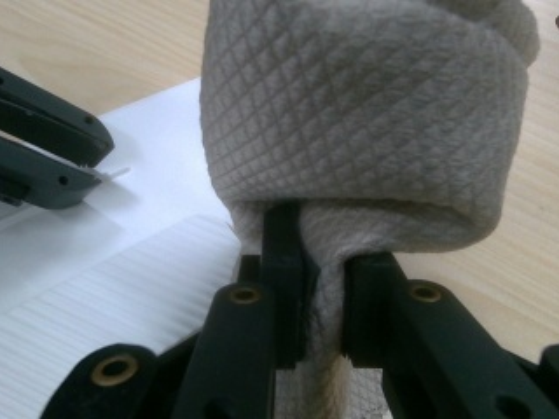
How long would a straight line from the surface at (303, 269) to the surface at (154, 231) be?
0.079 metres.

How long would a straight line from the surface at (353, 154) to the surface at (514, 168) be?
0.157 metres.

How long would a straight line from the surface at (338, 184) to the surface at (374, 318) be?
0.028 metres.

